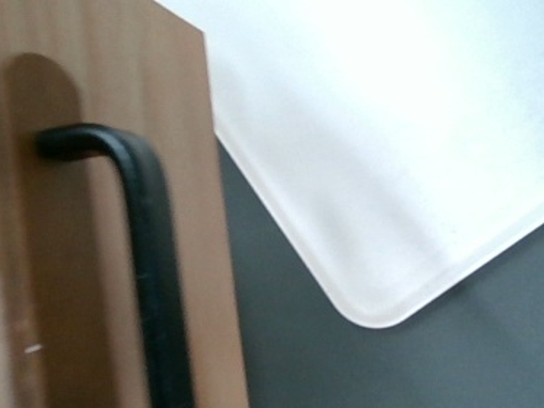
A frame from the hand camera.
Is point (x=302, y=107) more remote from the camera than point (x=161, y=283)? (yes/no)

Yes.

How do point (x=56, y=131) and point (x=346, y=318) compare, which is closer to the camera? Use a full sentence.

From the camera's viewpoint, the closer of point (x=56, y=131) and point (x=346, y=318) is point (x=56, y=131).

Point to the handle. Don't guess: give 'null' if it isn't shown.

(x=161, y=344)

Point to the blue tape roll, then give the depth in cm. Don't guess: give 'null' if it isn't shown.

null

